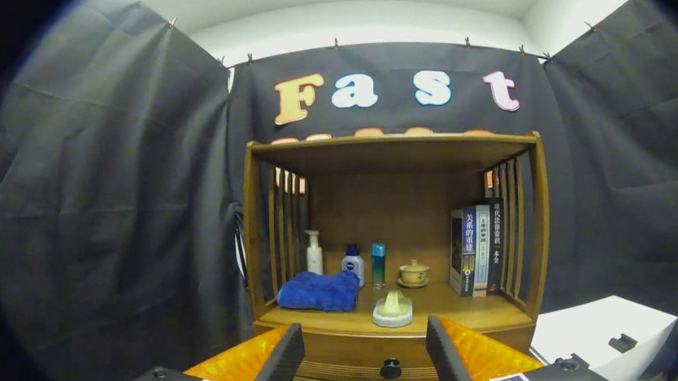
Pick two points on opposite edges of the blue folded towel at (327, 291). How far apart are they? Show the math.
Physical size ~ 17.6 cm
Edge pixels: (278, 294), (358, 290)
Size in the image = sqrt((358 - 278)**2 + (294 - 290)**2) = 80 px
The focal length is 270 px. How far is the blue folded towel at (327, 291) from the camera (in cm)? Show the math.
Depth = focal length * physical size / size in the image = 270 * 17.6 / 80 = 59.4 cm
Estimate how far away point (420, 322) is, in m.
0.481
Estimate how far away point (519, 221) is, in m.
0.525
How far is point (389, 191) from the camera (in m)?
0.825
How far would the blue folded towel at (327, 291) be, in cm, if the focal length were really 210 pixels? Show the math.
Depth = focal length * physical size / size in the image = 210 * 17.6 / 80 = 46.2 cm
